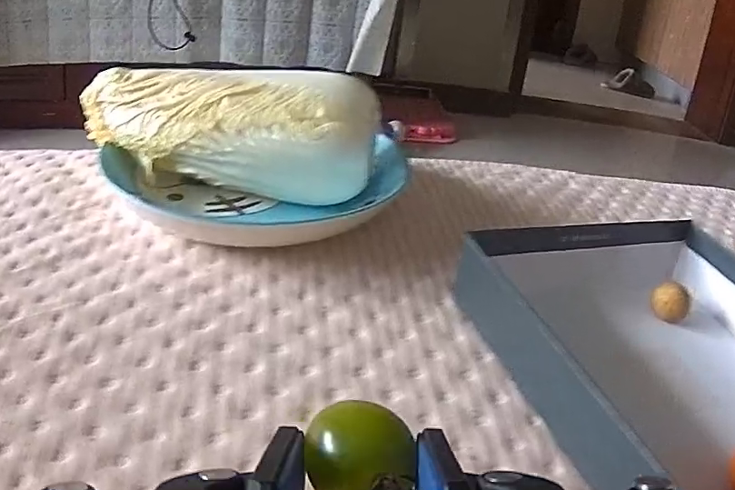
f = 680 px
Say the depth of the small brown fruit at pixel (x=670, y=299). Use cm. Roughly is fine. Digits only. 37
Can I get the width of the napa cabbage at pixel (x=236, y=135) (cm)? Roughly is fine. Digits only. 8
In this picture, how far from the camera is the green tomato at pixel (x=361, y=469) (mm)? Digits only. 142
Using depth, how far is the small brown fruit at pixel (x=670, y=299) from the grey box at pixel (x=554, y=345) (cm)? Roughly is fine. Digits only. 13
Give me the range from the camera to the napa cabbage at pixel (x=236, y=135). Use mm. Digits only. 397
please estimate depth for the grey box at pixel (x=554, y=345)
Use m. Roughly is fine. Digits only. 0.28
